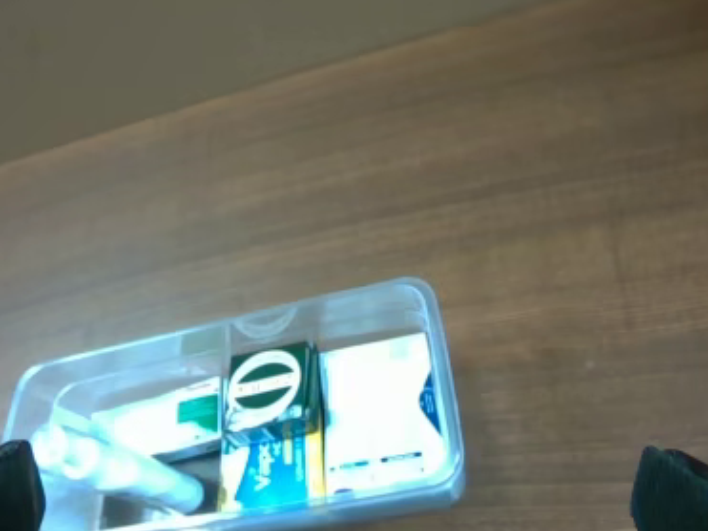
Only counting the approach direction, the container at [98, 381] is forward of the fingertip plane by 31.8 cm.
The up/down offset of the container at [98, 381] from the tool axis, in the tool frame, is 22.2 cm down.
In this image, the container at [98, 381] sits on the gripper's left.
